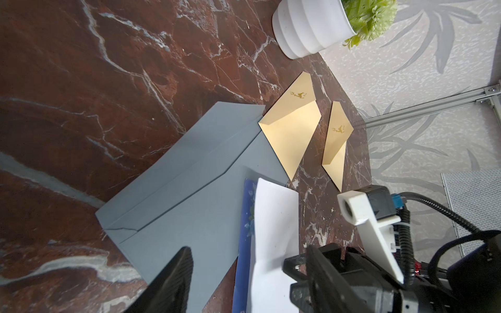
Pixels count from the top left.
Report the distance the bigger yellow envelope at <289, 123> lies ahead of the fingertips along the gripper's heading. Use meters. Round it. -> ~0.25 m
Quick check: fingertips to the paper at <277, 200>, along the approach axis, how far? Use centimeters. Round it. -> ~14 cm
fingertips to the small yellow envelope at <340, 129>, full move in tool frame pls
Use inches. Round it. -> 9 in right, 2 in down, 14 in forward
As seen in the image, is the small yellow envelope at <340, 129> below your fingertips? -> no
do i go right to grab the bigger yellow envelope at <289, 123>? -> yes
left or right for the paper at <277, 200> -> right
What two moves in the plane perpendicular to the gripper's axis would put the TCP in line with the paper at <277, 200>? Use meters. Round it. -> 0.04 m right, 0.09 m down
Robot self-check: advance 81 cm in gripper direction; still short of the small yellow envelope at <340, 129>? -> no
